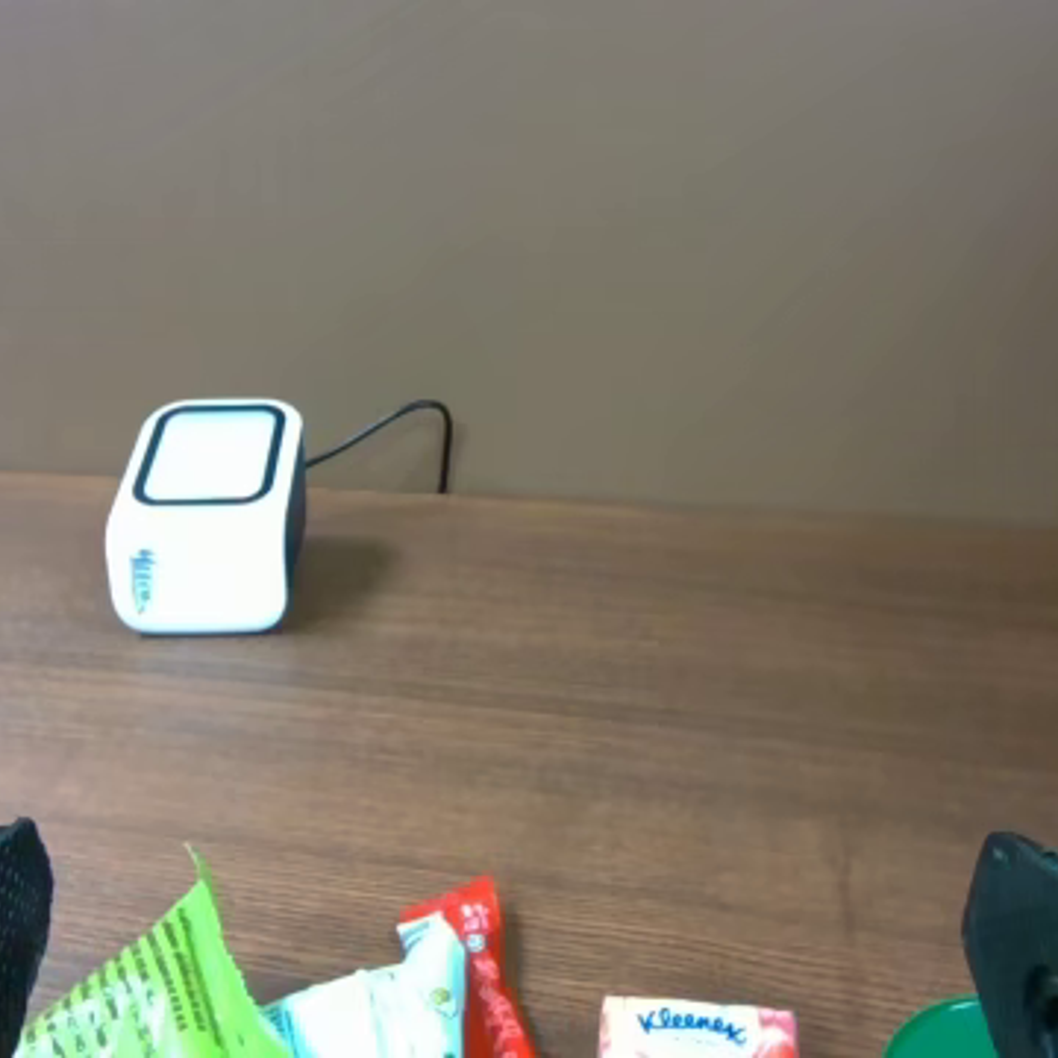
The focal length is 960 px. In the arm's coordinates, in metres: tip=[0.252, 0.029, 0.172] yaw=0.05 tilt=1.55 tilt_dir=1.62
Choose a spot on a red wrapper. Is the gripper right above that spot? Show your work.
Red wrapper: pixel (468, 906)
Going straight down, the gripper lands: below the image
Error right in the image ≈ -0.012 m
Error up in the image ≈ 0.151 m
Image right, in the arm's axes = (cos(yaw), sin(yaw)) = (cos(0.05), sin(0.05)) = (0.999, 0.050)
Image up, in the arm's axes = (-sin(yaw), cos(yaw)) = (-0.050, 0.999)
Move = error right × image right + error up × image up = -0.012 × (0.999, 0.050) + 0.151 × (-0.050, 0.999) = (-0.020, 0.150) m
Goal = tip + move = (0.252, 0.029) + (-0.020, 0.150) = (0.232, 0.179) m
Length of the move = √((-0.020)² + 0.150²) = 0.151 m
Lined up (within 0.02 m)? 0.151 ≥ 0.02, so no
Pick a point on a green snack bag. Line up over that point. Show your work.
Green snack bag: pixel (160, 1003)
Going straight down, the gripper lands: below the image
Error right in the image ≈ -0.092 m
Error up in the image ≈ 0.102 m
Image right, in the arm's axes = (cos(yaw), sin(yaw)) = (cos(0.05), sin(0.05)) = (0.999, 0.050)
Image up, in the arm's axes = (-sin(yaw), cos(yaw)) = (-0.050, 0.999)
Move = error right × image right + error up × image up = -0.092 × (0.999, 0.050) + 0.102 × (-0.050, 0.999) = (-0.097, 0.097) m
Goal = tip + move = (0.252, 0.029) + (-0.097, 0.097) = (0.155, 0.126) m
Length of the move = √((-0.097)² + 0.097²) = 0.137 m
Lined up before moving (within 0.02 m)? 0.137 ≥ 0.02, so no
